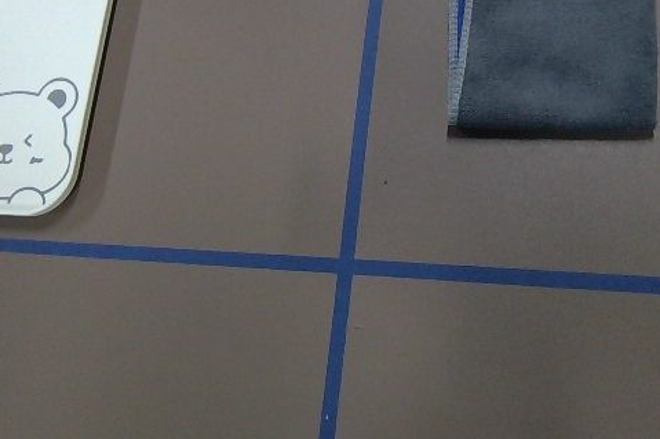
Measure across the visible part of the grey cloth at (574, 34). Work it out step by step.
Real size: about 12.8 cm
Edge pixels: (449, 34), (655, 34)
Size in the image = 655 - 449 = 206 px
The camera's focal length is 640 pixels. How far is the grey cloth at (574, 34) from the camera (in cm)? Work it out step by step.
Depth = focal length * real size / size in the image = 640 * 12.8 / 206 = 39.8 cm
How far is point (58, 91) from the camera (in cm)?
48.7
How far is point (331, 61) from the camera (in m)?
0.45
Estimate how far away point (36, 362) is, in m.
0.44
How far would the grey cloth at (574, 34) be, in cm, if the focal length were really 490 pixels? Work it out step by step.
Depth = focal length * real size / size in the image = 490 * 12.8 / 206 = 30.4 cm
